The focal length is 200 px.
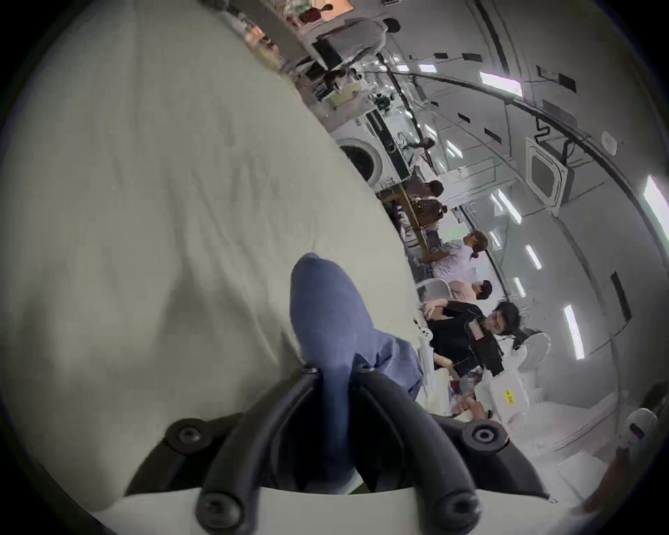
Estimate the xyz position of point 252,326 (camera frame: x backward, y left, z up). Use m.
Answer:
(-0.175, 0.079, -0.056)

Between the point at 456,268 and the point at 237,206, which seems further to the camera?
the point at 456,268

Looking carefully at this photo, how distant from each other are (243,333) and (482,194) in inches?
320.20

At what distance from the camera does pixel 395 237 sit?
1181 millimetres

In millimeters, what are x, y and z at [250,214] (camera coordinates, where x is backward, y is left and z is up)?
(-210, 97, 62)

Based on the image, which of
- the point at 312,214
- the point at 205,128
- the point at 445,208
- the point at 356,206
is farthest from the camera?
the point at 445,208

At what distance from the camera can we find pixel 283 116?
394mm

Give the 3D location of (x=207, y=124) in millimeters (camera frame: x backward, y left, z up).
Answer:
(-172, 161, 181)

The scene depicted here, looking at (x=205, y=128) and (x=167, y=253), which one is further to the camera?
(x=205, y=128)

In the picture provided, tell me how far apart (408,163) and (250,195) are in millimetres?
1698

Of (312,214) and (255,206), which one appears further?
(312,214)

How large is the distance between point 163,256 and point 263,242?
0.376 feet

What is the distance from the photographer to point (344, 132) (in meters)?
1.06

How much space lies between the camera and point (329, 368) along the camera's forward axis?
92mm

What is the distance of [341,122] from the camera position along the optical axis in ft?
3.42

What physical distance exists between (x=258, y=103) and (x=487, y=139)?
8766 mm

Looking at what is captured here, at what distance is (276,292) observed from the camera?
21.4 cm

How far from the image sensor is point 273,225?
24.0 cm

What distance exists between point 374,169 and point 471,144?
7.43 m

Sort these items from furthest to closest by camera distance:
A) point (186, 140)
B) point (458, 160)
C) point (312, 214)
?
point (458, 160)
point (312, 214)
point (186, 140)

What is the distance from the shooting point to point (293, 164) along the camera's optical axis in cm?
34.5

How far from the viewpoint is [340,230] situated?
433 millimetres

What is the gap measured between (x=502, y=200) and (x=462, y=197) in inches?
77.35
